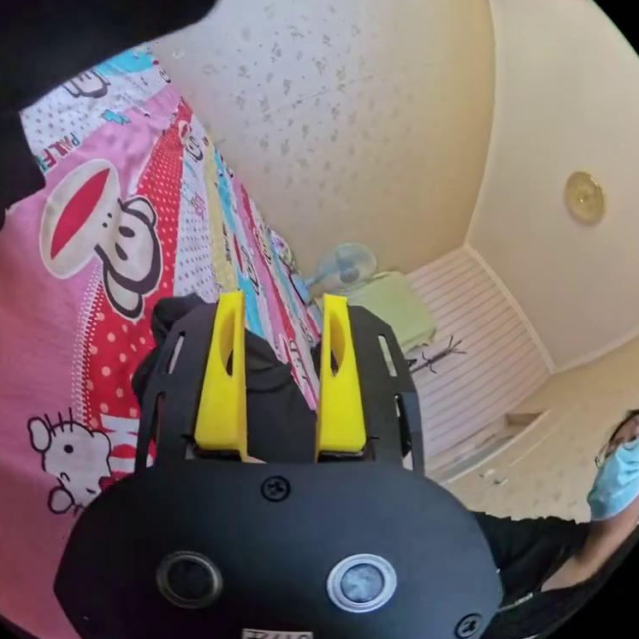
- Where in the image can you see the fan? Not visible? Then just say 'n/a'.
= x=343, y=267
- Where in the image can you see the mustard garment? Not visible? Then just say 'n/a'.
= n/a
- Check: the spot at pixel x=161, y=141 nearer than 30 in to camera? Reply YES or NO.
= YES.
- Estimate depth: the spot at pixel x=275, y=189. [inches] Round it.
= 57
